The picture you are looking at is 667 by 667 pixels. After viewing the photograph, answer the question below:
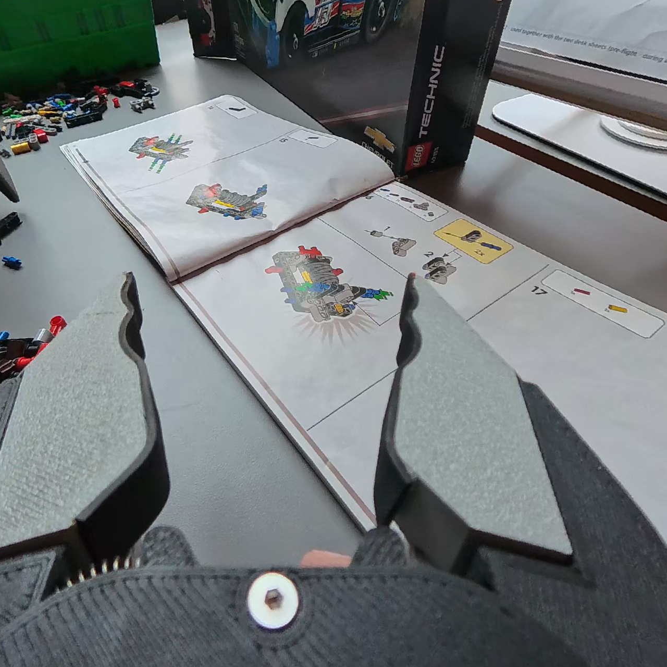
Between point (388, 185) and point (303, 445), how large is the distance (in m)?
0.222

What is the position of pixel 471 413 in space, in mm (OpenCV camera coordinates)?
(25, 15, 86)

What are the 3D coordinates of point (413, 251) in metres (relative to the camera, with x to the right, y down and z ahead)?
(0.047, -0.053, 0.273)

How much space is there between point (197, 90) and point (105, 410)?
0.520 m

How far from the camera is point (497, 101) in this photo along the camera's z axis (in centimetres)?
44.0

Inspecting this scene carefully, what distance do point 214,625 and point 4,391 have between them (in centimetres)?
6.3

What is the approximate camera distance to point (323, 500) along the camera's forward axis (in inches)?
6.89

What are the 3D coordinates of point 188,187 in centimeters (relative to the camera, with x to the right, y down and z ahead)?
(-11.9, -11.8, 32.0)

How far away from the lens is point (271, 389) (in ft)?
0.666

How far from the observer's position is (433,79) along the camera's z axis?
0.285 meters

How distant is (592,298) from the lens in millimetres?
251

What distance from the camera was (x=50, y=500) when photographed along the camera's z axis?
60 millimetres

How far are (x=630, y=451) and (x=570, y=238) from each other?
0.150 meters

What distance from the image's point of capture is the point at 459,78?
0.967ft

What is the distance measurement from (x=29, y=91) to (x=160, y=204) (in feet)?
1.226

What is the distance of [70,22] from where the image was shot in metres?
0.446

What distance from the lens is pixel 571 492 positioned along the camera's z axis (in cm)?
7.4
